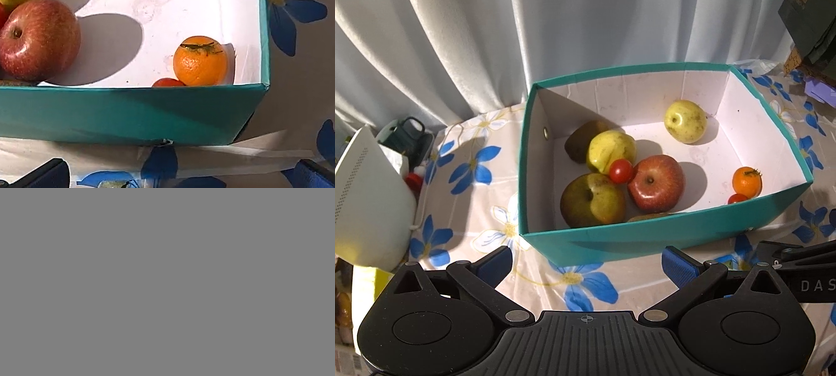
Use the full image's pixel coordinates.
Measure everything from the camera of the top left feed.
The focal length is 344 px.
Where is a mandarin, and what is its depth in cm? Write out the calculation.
Position in the image: (201, 60)
Edges: (172, 61), (228, 61)
Apparent span = 228 − 172 = 56 px
Real span ≈ 4.1 cm
Distance = focal length × real span ÷ apparent span = 344 × 4.1 ÷ 56 = 25.2 cm
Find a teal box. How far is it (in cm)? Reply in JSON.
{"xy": [65, 109], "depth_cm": 17.8}
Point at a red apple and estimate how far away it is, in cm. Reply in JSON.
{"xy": [37, 40], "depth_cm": 22.8}
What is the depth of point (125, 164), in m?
0.247
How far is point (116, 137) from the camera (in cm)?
23.2
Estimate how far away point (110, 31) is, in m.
0.296
